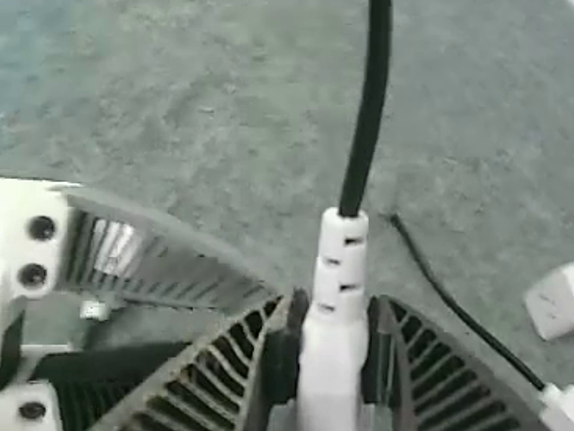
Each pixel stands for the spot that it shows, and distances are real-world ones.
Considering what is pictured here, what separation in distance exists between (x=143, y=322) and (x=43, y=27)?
198 millimetres

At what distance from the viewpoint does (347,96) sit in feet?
1.504

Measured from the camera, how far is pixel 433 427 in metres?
0.092

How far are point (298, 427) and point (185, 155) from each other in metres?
0.313

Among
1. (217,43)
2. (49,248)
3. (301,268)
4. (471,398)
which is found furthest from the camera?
(217,43)

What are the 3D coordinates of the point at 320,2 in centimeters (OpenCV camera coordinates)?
(2.3, -15.0, 49.1)

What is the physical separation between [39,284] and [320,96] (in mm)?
315

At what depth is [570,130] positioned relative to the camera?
473 mm

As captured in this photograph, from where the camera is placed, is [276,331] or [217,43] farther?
[217,43]

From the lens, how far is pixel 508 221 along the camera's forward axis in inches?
17.06

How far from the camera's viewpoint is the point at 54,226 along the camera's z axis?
0.538ft

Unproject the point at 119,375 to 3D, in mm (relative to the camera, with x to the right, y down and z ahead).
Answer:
(-39, 38, 179)

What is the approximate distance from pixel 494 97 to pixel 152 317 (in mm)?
268

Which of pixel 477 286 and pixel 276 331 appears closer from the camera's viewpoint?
pixel 276 331

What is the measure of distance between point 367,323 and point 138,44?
369mm

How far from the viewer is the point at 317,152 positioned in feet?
1.432

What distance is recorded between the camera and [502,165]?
452 millimetres

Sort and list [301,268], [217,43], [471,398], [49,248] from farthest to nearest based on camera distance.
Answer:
[217,43], [301,268], [49,248], [471,398]

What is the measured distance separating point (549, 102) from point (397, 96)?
11.4cm

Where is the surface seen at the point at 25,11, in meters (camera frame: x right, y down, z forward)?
(-0.158, -0.125, 0.454)

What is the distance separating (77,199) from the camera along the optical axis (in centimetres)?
16.5

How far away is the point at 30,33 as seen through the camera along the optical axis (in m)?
0.447
